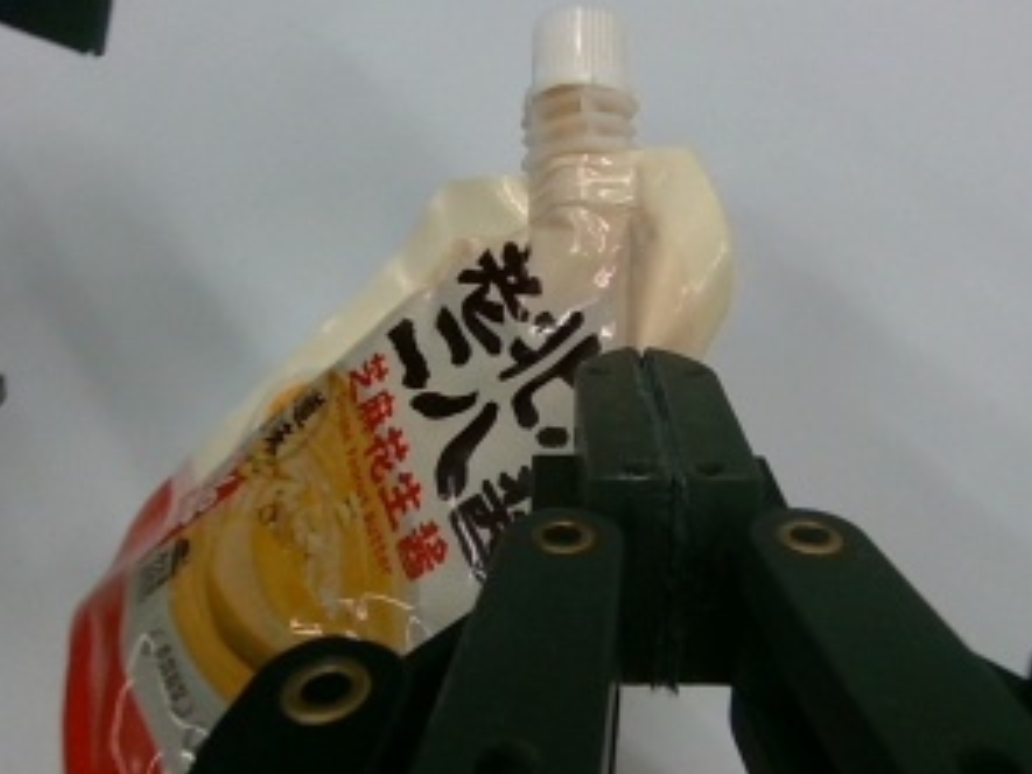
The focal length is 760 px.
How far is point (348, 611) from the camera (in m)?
0.100
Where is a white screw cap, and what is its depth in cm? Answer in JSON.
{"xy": [582, 36], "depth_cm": 11.5}
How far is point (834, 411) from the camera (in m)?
0.194
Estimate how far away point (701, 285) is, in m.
0.107
